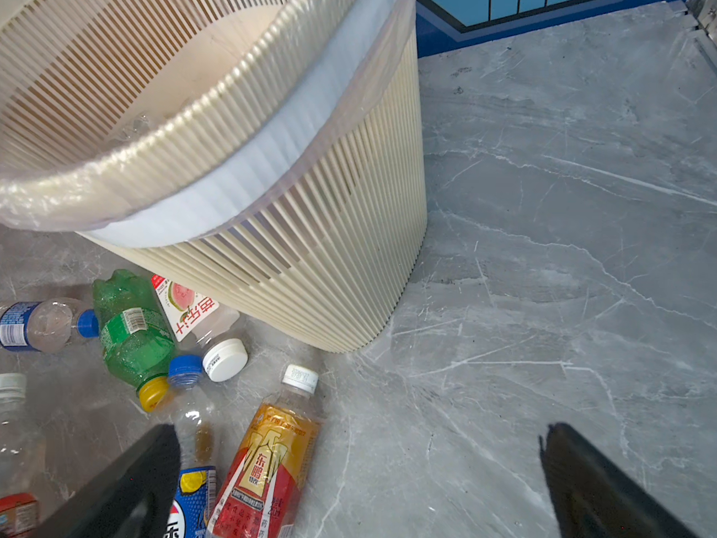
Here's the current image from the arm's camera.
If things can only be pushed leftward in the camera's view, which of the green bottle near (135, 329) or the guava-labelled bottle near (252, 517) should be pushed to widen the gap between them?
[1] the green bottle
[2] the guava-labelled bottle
[1]
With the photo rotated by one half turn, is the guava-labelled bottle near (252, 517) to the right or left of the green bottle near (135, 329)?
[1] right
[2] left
[2]
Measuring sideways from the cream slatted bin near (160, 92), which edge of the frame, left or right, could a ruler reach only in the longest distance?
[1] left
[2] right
[2]
